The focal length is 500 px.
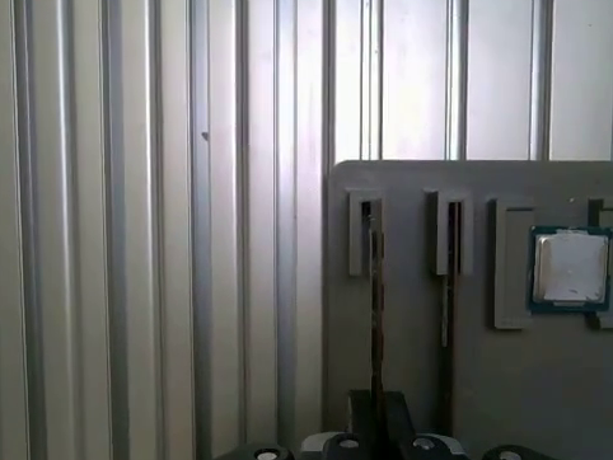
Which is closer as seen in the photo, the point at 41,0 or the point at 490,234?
the point at 490,234

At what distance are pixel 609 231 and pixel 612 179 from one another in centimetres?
2.6

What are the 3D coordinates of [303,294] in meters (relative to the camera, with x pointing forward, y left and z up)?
(0.235, 0.001, -0.030)

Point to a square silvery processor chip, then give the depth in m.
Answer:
(570, 268), 0.209 m

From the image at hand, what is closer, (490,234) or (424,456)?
(424,456)

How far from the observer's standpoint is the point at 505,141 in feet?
0.749

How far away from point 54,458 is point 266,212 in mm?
157

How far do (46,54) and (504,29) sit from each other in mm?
210

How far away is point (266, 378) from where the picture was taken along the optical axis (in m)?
0.237

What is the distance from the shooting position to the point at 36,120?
0.241m

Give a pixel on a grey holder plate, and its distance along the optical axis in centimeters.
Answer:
[516, 385], 22.3 centimeters

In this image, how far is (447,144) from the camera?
230 millimetres

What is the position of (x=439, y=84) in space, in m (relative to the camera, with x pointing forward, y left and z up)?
(0.230, -0.061, 0.067)

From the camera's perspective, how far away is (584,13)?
0.225 meters

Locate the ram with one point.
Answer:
[377,309]

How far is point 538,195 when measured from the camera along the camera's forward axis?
218 mm

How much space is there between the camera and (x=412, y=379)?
0.225m

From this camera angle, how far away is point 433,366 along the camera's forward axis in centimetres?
22.5

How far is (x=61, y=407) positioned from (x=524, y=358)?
220mm

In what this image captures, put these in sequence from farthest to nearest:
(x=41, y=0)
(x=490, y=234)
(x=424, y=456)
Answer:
(x=41, y=0) → (x=490, y=234) → (x=424, y=456)
